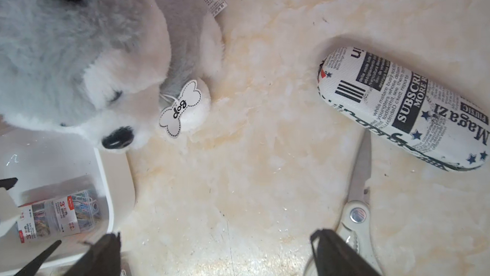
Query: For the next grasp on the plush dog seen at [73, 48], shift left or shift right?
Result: left
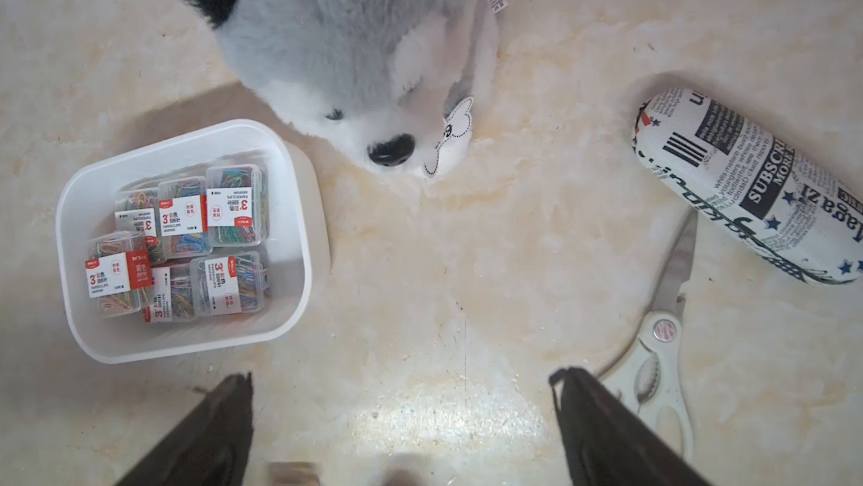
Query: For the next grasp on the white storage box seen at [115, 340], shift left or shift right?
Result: left
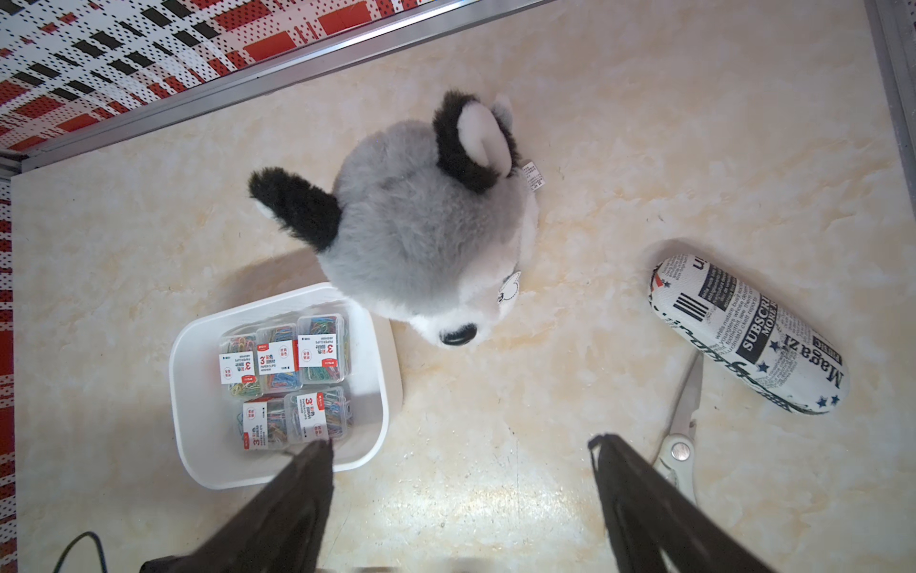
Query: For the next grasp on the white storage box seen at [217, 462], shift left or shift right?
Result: left
